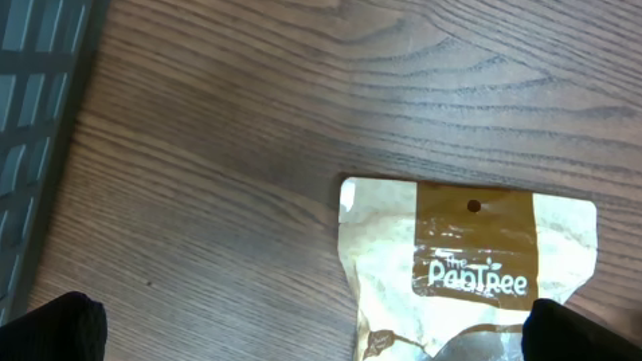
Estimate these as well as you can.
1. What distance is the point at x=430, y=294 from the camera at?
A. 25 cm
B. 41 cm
A. 25 cm
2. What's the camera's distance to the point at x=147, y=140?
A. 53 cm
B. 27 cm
B. 27 cm
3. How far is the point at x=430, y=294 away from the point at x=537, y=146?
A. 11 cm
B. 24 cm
A. 11 cm
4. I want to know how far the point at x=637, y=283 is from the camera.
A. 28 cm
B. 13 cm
A. 28 cm
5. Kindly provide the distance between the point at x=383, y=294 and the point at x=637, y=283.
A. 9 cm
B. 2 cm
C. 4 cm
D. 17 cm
D. 17 cm
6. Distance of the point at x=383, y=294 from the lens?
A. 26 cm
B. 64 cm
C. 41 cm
A. 26 cm
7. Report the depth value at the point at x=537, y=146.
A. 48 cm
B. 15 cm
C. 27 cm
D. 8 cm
C. 27 cm
